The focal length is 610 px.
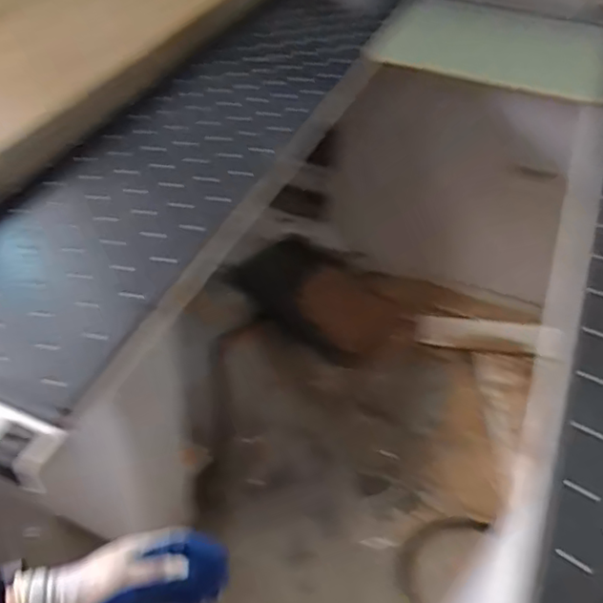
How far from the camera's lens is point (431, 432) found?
2.017m

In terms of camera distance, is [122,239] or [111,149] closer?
[122,239]

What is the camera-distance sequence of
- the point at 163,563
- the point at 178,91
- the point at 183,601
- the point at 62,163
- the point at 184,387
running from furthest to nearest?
the point at 184,387, the point at 178,91, the point at 62,163, the point at 183,601, the point at 163,563

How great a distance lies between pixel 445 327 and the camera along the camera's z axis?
2.379 m

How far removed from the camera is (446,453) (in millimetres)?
1952

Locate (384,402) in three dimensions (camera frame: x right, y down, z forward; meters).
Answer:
(0.280, 0.347, 2.100)

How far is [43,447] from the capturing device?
0.741m

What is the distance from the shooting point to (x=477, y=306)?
7.963ft

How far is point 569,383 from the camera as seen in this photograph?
0.863m

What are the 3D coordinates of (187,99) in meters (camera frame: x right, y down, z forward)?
(-0.268, -0.467, 1.438)

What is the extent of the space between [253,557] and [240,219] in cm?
108.7

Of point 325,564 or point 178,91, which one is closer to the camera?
point 178,91

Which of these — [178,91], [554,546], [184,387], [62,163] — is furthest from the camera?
[184,387]

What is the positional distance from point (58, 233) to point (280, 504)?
111.0 cm

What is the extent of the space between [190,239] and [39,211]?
0.282 metres

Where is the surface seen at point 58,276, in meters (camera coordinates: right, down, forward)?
(-0.398, -0.041, 0.975)

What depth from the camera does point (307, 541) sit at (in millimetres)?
1746

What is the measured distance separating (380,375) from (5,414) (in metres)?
1.590

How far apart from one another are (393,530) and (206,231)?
112.2cm

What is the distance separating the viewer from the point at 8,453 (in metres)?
0.738

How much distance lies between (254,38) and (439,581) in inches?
60.95

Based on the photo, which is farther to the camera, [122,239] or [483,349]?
[483,349]

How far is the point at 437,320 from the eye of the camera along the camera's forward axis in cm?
240.8
